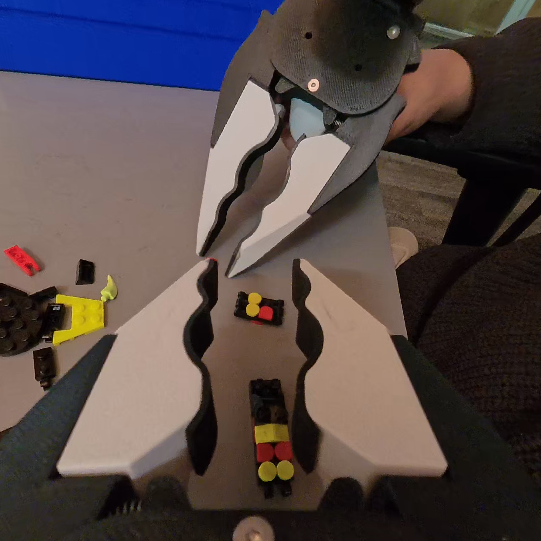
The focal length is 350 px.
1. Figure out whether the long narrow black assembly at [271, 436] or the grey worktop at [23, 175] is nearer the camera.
long narrow black assembly
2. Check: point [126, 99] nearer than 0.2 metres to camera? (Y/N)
N
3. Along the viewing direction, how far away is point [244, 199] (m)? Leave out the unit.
0.284
